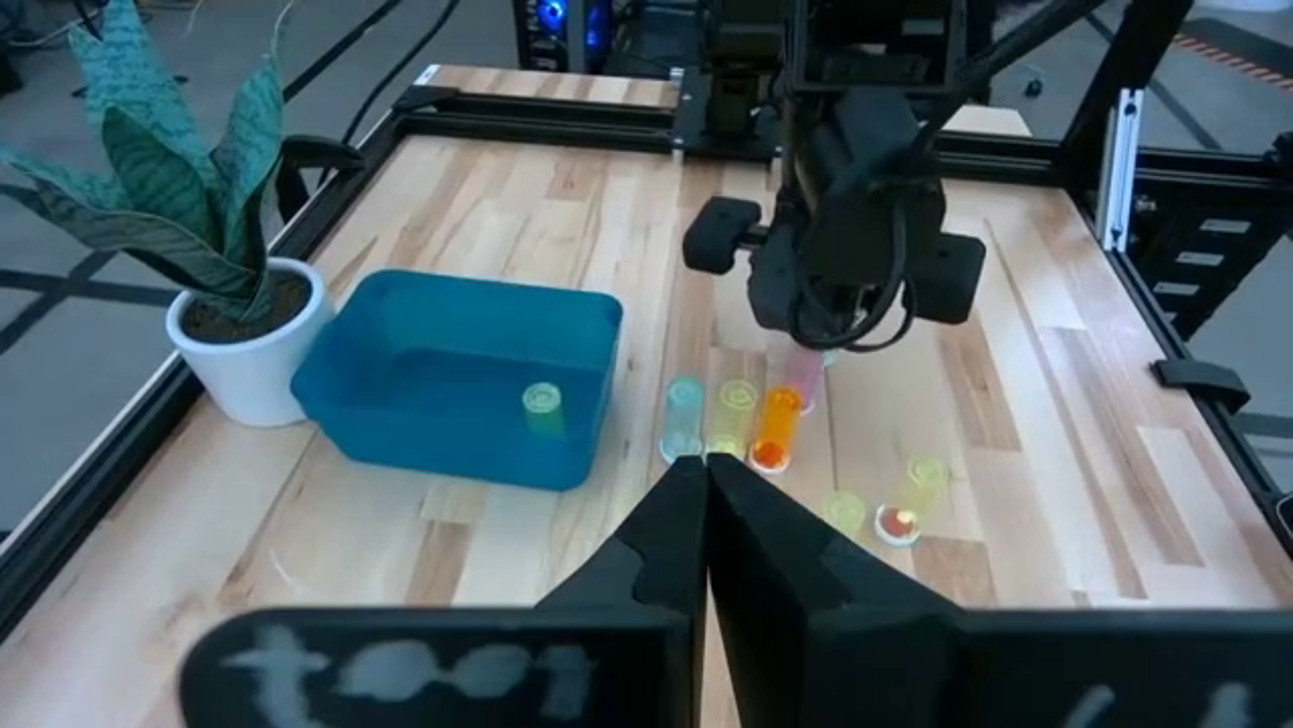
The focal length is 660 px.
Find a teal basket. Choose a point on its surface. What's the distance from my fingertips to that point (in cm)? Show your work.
Where the fingertips would meet: at (711, 484), depth ~ 11.0 cm
Teal basket: at (441, 346), depth ~ 49.2 cm
Ahead = object depth - fingertip depth = 49.2 - 11.0 = 38.2 cm
Right of the fingertips ~ -16.7 cm
Down from the fingertips ~ -3.7 cm
Distance = sqrt(ahead**2 + right**2 + down**2) = sqrt(38.2**2 + (-16.7)**2 + (-3.7)**2) = 41.9 cm
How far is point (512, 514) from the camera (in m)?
0.400
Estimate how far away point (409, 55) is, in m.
2.859
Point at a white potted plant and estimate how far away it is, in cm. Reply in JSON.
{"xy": [257, 326], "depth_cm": 41.4}
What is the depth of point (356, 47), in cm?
303.4
